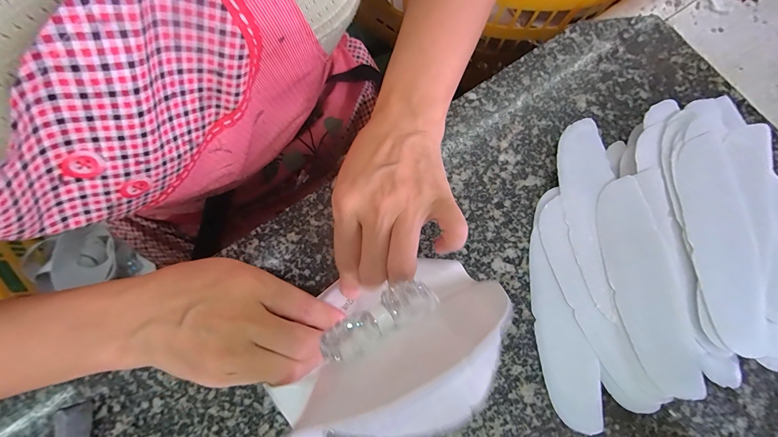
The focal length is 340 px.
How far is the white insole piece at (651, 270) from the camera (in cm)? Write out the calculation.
Endpoints: (621, 177), (688, 399)
Real size ≈ 16.1 cm
Apparent size = √((688 − 621)² + (399 − 177)²) = 232 px
Distance = focal length × real size ÷ apparent size = 340 × 16.1 ÷ 232 = 23.6 cm
